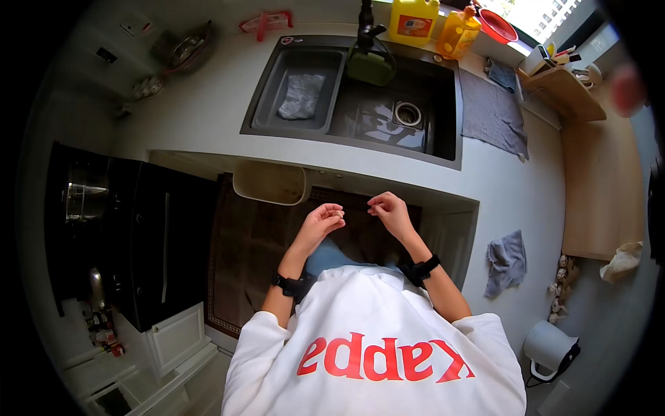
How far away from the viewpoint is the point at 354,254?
1281 millimetres

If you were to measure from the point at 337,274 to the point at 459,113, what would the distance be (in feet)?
1.91

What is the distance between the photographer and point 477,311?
0.51m

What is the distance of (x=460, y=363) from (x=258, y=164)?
95.5 cm

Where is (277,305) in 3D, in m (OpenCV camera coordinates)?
(-0.118, 0.180, 0.368)

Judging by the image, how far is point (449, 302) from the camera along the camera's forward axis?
341 millimetres

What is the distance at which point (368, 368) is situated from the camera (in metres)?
0.19

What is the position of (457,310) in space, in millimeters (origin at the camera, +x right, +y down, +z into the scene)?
(226, 190, 333)

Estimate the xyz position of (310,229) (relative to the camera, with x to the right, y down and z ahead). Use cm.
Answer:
(-5.6, 3.5, 40.8)

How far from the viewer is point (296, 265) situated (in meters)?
0.40

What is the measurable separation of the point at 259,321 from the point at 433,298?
333 mm

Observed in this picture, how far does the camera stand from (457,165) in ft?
1.72

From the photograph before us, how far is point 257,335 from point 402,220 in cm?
34.7

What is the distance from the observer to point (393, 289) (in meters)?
0.34

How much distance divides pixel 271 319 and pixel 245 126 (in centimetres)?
54.6

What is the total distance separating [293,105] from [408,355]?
29.29 inches

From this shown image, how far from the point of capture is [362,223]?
122.1 cm

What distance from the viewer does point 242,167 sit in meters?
0.91
